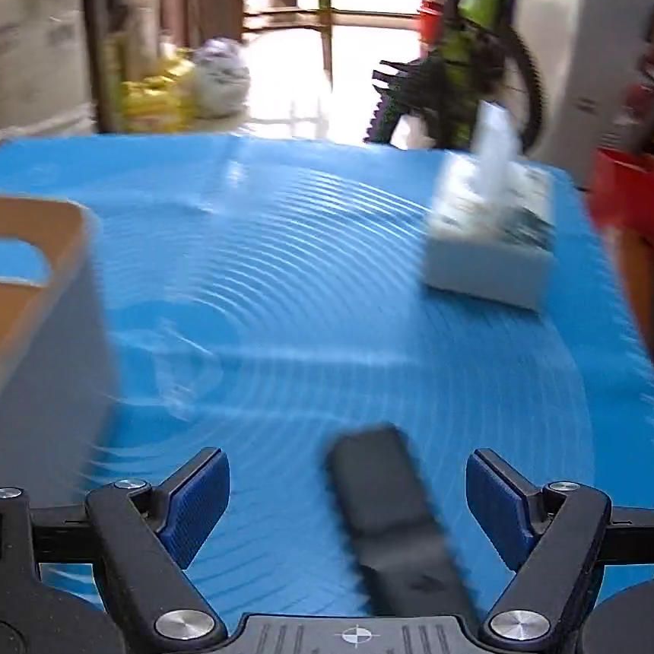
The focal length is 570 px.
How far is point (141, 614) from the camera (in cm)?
5.9
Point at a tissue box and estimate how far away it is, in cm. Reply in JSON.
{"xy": [496, 253], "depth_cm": 37.4}
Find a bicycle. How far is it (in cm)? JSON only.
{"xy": [474, 61], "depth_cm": 92.9}
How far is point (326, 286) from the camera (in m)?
0.41
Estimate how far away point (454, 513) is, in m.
0.28
